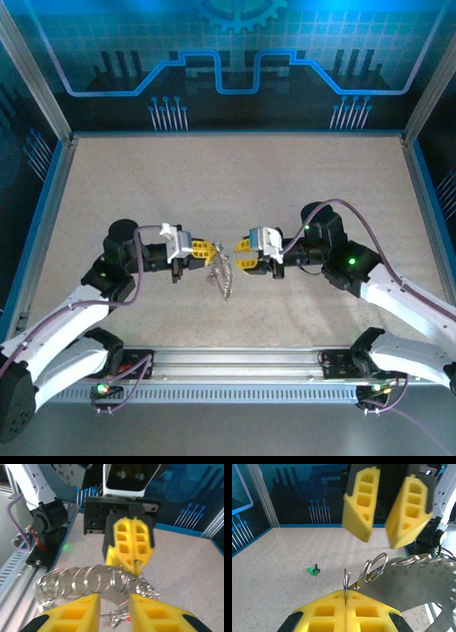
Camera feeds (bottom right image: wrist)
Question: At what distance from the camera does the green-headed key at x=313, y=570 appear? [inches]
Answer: 18.0 inches.

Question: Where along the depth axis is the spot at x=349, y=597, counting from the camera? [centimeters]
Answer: 7.8 centimeters.

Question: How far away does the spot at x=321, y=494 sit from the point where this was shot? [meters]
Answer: 0.719 meters.

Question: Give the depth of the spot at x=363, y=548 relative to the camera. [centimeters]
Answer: 54.6 centimeters.

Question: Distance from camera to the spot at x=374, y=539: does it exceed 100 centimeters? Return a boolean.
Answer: False

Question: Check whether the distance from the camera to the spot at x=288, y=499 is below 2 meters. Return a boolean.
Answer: True

